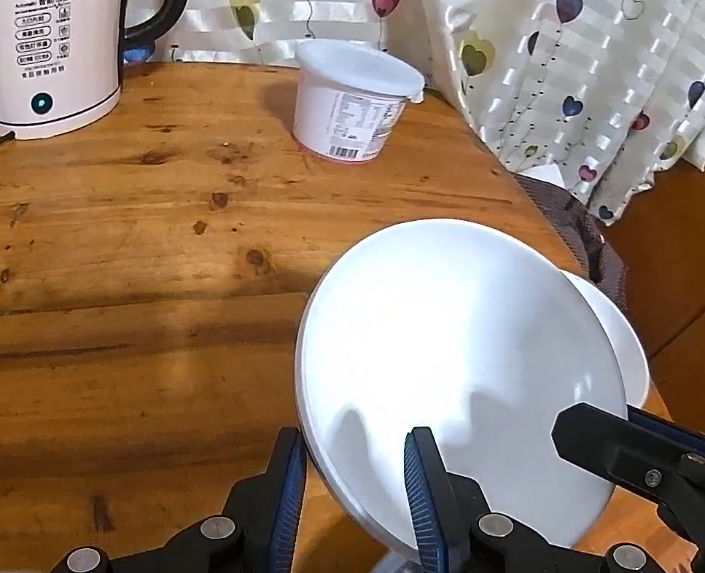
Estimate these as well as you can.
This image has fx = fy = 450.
the white plate at [456, 349] camera range: 166 millimeters
deeper object, the table at [26, 313] vs the point at [348, 239]: The point at [348, 239]
measured depth of the point at [301, 523]: 193 millimeters
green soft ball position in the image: Not in frame
